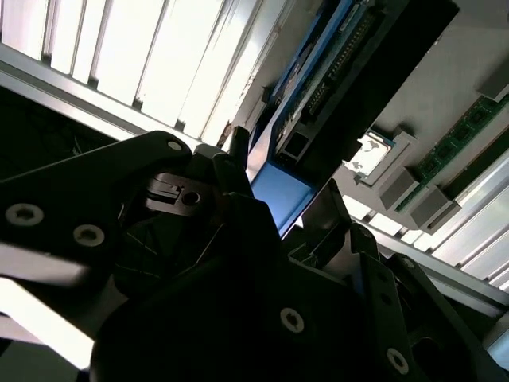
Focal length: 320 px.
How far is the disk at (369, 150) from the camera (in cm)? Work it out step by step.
Real size ≈ 3.4 cm
Endpoints: (353, 171), (380, 137)
Size in pixels = √((380 - 353)² + (171 - 137)²) = 43 px
Depth = focal length × real size / size in pixels = 320 × 3.4 / 43 = 25.3 cm
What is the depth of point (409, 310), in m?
0.102
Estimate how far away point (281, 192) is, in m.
0.116
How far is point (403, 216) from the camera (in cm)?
29.4
